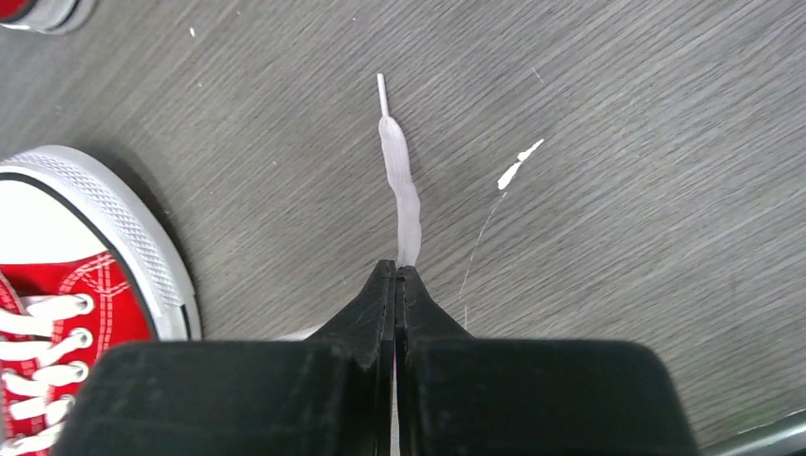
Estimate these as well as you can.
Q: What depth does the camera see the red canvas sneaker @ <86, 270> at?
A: about 189 mm
